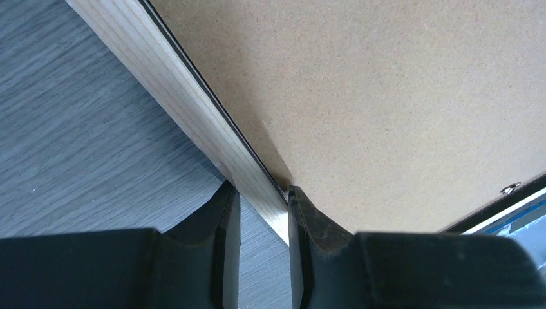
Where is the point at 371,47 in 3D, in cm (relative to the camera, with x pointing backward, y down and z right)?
(-11.4, -4.4, 4.1)

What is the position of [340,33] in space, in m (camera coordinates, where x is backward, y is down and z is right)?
(-0.106, -0.047, 0.026)

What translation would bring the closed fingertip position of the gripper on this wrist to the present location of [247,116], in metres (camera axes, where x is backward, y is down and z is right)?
(0.031, -0.035, -0.008)

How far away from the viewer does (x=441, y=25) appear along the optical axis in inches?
4.61

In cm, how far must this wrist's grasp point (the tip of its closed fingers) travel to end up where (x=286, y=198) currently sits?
1.4

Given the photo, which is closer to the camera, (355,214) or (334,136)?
(334,136)

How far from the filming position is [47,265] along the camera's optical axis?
0.102 ft

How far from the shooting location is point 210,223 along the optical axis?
0.09m

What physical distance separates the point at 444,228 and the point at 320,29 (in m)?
0.25

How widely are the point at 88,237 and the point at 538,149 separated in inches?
11.84

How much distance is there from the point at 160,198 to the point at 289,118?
3.06 inches

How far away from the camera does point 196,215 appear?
9.4 centimetres

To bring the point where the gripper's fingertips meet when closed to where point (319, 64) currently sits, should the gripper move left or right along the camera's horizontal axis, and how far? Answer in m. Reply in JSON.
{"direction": "right", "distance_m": 0.022}

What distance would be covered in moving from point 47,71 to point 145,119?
3.4cm

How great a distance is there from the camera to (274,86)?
0.11 meters

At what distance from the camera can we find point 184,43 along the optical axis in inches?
3.65

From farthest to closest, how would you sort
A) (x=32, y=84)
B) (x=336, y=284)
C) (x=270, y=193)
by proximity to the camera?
1. (x=270, y=193)
2. (x=32, y=84)
3. (x=336, y=284)

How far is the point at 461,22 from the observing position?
0.12 m

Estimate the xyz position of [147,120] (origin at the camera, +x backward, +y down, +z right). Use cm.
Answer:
(-11.4, -1.4, -5.1)

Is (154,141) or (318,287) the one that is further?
(154,141)

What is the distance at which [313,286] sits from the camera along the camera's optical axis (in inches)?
2.53

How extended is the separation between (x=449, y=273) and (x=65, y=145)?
0.13m

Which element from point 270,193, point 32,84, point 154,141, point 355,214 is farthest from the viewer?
point 355,214

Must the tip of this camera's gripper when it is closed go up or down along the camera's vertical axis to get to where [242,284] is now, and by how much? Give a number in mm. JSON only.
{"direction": "down", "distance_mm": 89}

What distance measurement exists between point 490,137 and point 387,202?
0.265 ft

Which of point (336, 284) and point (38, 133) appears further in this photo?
point (38, 133)

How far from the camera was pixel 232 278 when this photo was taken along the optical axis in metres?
0.09
